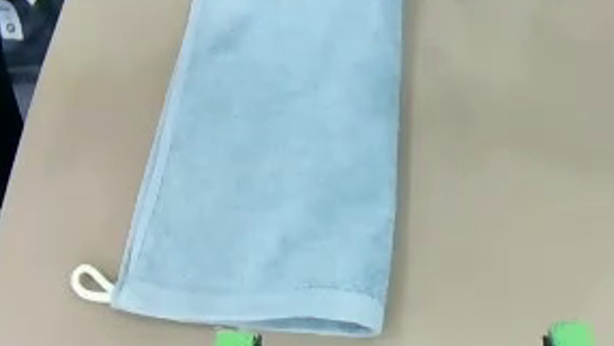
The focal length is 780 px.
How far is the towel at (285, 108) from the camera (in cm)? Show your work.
Physical size ≈ 16.8 cm
Edge pixels: (168, 96), (400, 121)
Apparent size = sqrt((400 - 168)^2 + (121 - 96)^2) = 233 px
Depth = focal length * physical size / apparent size = 780 * 16.8 / 233 = 56.2 cm
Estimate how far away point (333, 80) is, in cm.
54.9
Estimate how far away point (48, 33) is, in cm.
149.5
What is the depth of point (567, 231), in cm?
49.3
